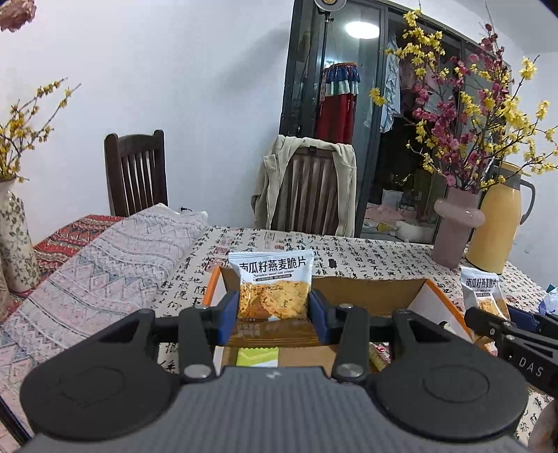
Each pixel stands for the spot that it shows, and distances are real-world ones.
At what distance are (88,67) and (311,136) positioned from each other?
132.1 centimetres

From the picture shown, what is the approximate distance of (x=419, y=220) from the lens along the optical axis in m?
3.237

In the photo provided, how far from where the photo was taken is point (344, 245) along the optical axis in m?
0.639

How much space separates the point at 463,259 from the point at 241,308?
0.772m

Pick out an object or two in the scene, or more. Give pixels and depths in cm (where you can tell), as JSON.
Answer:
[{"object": "open orange-edged cardboard box", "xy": [366, 289], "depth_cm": 36.3}, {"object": "green-white packet", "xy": [258, 357], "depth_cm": 26.2}, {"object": "folded patterned cloth", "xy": [104, 271], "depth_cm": 37.4}, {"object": "floral vase", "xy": [14, 244]}]

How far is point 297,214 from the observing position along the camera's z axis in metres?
1.441

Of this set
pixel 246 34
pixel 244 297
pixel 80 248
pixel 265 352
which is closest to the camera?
pixel 244 297

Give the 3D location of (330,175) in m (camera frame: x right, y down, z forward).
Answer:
(0.300, -0.300, 1.372)

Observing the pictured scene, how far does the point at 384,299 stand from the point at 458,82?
0.568 meters

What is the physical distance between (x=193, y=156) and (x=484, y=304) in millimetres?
1686

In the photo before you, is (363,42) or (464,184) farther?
(363,42)

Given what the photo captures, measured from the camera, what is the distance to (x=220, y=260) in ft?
1.652

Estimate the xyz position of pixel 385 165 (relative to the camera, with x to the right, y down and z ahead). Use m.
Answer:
(1.431, -0.847, 3.073)

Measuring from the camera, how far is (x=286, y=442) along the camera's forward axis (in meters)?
0.037

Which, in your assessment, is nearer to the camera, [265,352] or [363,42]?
[265,352]

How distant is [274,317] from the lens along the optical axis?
0.438ft

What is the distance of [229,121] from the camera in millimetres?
1727

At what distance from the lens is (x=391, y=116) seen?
7.526ft
